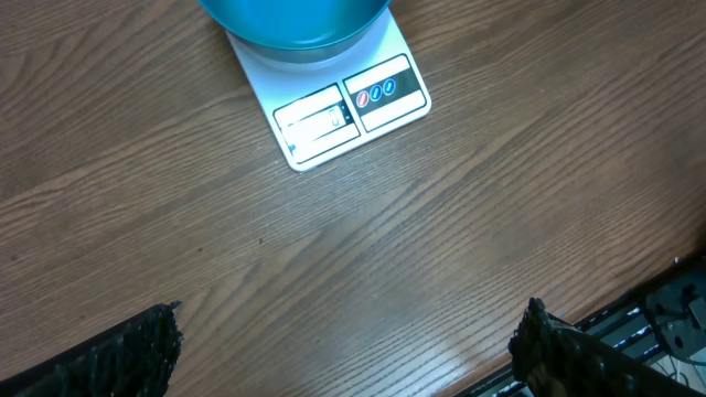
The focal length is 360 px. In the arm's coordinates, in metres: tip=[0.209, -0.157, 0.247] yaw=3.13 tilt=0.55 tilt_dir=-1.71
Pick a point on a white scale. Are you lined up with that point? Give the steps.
White scale: pixel (337, 100)
Spot straight below the gripper: (332, 257)
Offset right in the image ≈ 0.001 m
Offset up in the image ≈ 0.148 m
Image right, in the arm's axes = (cos(yaw), sin(yaw)) = (cos(3.13), sin(3.13)) = (-1.000, 0.012)
Image up, in the arm's axes = (-sin(yaw), cos(yaw)) = (-0.012, -1.000)
Move = offset right · image right + offset up · image up = 0.001 · (-1.000, 0.012) + 0.148 · (-0.012, -1.000) = (-0.003, -0.148) m
Goal = tip + move = (0.209, -0.157) + (-0.003, -0.148) = (0.206, -0.305) m
Distance to move = √((-0.003)² + (-0.148)²) = 0.148 m
Lined up (within 0.02 m)? 0.148 ≥ 0.02, so no
